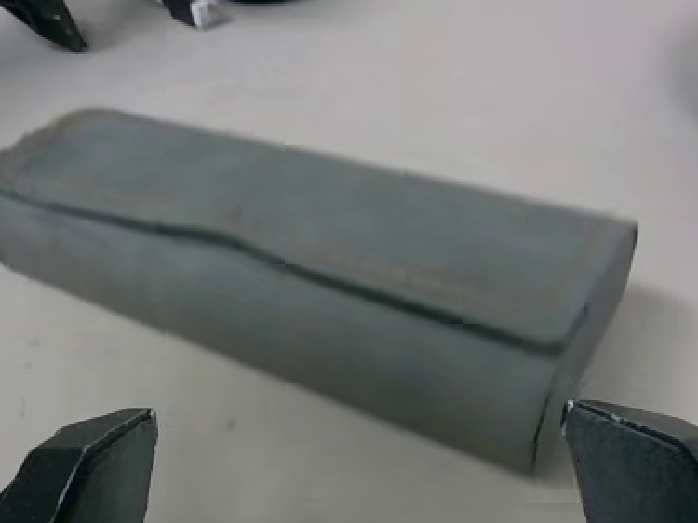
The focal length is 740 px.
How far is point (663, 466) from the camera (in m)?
0.08
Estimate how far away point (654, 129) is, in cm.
21.4
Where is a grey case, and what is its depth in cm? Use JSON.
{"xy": [447, 308], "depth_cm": 12.5}
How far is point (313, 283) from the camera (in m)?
0.14
